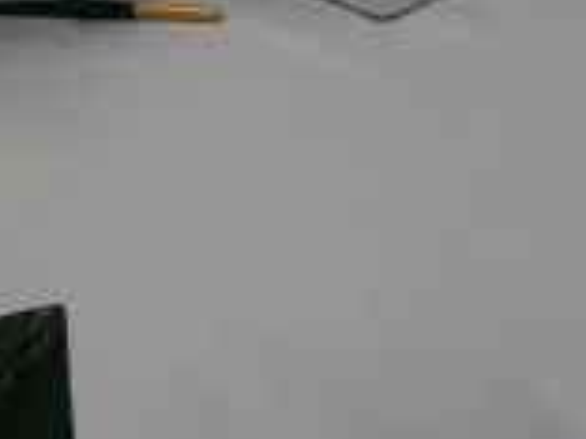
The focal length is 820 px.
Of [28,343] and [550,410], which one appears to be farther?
[550,410]

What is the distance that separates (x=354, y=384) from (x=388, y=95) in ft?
0.48

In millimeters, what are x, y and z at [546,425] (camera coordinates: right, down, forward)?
(62, 51, 196)

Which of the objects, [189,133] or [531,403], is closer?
[531,403]

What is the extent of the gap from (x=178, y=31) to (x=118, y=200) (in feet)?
0.42

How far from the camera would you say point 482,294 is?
234mm

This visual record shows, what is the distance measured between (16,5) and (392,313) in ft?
0.94

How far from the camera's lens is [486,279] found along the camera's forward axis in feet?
0.78

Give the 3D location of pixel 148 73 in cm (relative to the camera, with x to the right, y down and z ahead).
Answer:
(-6.2, -6.2, 35.9)

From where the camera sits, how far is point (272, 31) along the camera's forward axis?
378 mm

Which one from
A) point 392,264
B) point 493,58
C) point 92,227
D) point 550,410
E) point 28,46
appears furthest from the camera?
point 28,46

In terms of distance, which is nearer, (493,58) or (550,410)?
(550,410)

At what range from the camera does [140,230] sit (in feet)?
0.90

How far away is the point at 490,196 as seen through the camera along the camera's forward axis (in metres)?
0.27

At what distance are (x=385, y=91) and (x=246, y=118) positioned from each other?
56mm

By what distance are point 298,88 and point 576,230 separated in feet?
0.44

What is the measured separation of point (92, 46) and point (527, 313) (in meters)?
0.25

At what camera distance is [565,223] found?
10.01 inches

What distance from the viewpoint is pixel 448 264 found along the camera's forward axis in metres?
0.24

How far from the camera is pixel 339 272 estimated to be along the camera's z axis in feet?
0.81

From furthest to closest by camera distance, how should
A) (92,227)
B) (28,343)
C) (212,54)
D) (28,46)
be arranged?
(28,46)
(212,54)
(92,227)
(28,343)

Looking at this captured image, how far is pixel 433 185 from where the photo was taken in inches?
10.88

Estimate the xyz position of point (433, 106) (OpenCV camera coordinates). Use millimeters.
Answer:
(54, -42, 314)
